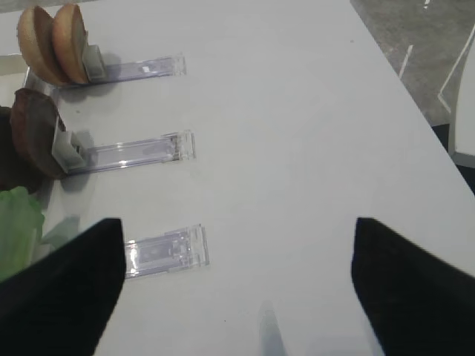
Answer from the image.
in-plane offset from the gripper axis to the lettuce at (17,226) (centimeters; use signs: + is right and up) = -17, -8
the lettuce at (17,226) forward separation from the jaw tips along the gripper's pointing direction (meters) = 0.14
